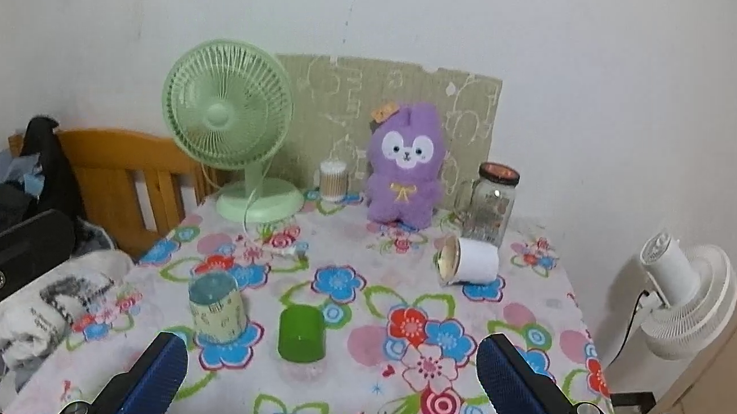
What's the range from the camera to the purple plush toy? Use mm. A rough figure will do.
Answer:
589 mm.
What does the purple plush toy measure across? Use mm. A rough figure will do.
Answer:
126 mm.
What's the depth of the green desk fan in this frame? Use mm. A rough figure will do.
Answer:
467 mm.
